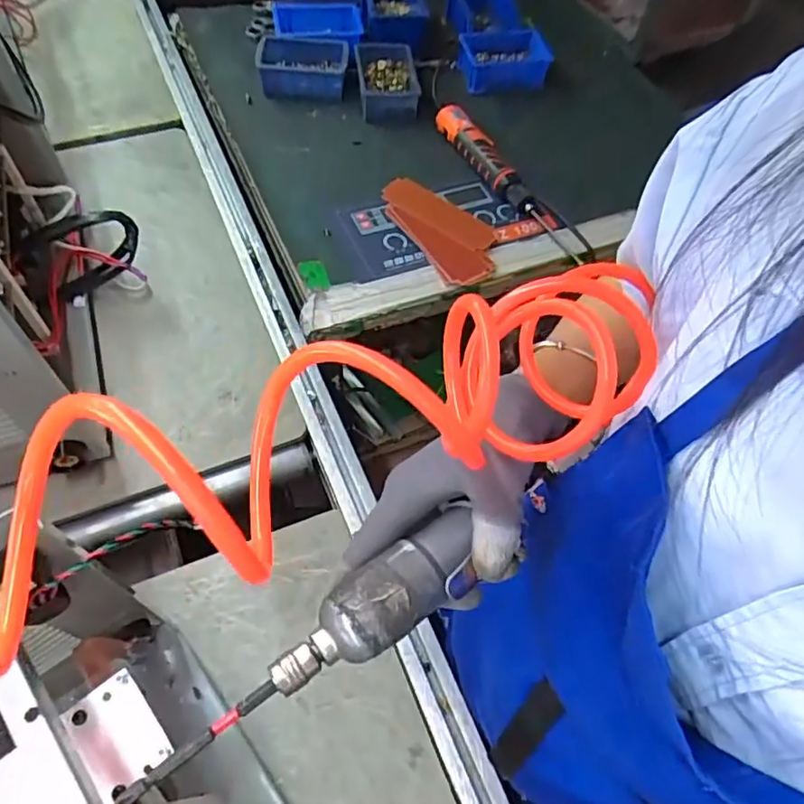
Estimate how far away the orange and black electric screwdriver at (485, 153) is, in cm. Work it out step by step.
Opposite edges: (440, 107), (534, 215)
Real size across the line of sight ≈ 21.8 cm
Apparent size = √((534 − 440)² + (215 − 107)²) = 143 px
Focal length ≈ 610 px
Depth = focal length × real size ÷ apparent size = 610 × 21.8 ÷ 143 = 93.0 cm
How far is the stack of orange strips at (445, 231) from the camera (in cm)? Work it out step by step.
Opposite edges: (397, 178), (484, 279)
Real size across the line of sight ≈ 19.0 cm
Apparent size = √((484 − 397)² + (279 − 178)²) = 133 px
Depth = focal length × real size ÷ apparent size = 610 × 19.0 ÷ 133 = 87.1 cm
